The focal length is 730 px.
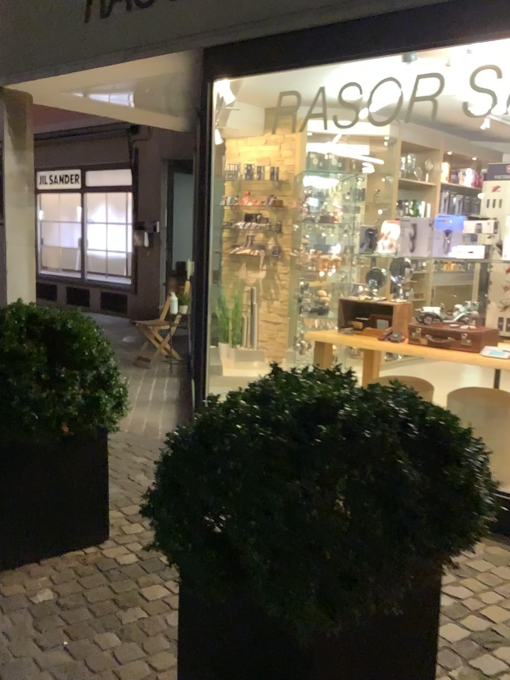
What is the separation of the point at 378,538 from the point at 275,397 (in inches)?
17.1

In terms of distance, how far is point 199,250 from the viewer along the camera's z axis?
14.8 ft

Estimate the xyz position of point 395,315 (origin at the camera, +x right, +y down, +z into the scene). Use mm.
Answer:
(868, -151, 4478)

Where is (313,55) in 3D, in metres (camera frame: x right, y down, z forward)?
(0.30, -1.47, 3.79)

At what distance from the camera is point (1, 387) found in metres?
2.75

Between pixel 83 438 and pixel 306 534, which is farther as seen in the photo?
pixel 83 438

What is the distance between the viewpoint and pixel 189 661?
195 cm

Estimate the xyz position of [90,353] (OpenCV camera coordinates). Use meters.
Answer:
(-0.66, 0.05, 2.95)

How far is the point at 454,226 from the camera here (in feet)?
14.7

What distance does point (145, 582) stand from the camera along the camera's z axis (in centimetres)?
272

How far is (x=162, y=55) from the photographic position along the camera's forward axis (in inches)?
180

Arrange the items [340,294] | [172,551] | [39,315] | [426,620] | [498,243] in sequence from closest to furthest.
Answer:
[172,551] < [426,620] < [39,315] < [498,243] < [340,294]

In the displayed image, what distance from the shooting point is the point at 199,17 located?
14.1 ft

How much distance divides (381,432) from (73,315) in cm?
182

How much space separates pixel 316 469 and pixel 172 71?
377cm

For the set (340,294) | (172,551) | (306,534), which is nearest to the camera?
(306,534)

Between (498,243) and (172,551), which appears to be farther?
(498,243)

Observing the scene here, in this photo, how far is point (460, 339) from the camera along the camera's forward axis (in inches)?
164

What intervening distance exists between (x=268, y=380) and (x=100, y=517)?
1.66 meters

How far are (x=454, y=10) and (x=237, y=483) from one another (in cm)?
263

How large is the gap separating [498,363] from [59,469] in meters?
2.27

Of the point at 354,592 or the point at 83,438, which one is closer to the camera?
the point at 354,592

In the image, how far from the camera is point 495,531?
3175 mm
